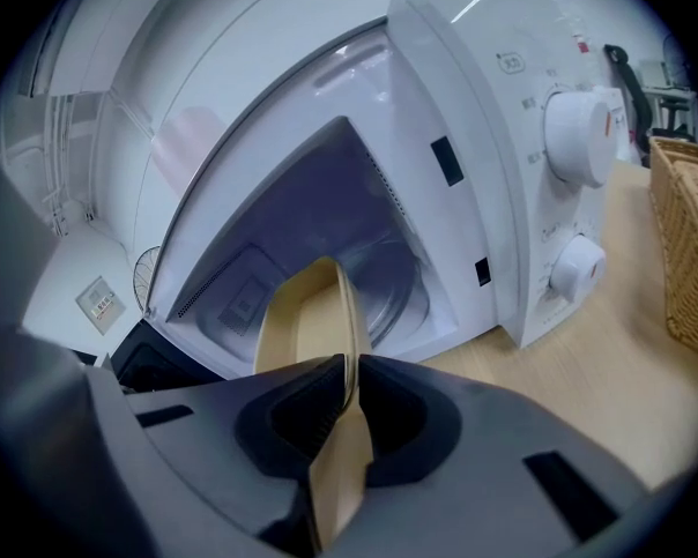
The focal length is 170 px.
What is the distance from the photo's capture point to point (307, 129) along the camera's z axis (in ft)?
0.22

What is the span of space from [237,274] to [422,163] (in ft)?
1.26

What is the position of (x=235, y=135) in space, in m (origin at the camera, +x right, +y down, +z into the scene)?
(-0.059, -0.074, 0.065)

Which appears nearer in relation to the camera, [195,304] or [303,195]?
[195,304]

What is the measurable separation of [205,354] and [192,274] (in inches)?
6.04

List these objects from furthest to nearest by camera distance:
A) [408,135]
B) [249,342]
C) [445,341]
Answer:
[249,342], [445,341], [408,135]

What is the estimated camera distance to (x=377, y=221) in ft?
1.20

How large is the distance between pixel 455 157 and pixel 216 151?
0.428ft

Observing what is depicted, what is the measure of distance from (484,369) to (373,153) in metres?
0.22

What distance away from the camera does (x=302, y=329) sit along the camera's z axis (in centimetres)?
19.1

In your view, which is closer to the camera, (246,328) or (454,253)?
(454,253)

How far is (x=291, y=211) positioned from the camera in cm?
35.0

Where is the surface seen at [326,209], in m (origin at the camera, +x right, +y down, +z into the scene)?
(-0.047, -0.146, 0.351)

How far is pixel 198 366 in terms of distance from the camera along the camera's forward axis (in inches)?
7.38

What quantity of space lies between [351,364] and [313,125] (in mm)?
139

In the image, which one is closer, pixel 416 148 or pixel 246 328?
pixel 416 148

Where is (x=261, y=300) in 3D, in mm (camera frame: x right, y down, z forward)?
(-194, 49, 365)

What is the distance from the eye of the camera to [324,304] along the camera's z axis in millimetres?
193

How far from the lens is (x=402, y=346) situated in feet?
0.60

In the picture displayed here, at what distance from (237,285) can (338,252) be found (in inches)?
9.24

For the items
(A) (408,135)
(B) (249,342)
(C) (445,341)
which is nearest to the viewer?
(A) (408,135)

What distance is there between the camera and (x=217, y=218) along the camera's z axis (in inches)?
3.62

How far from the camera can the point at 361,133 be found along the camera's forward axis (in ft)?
0.23
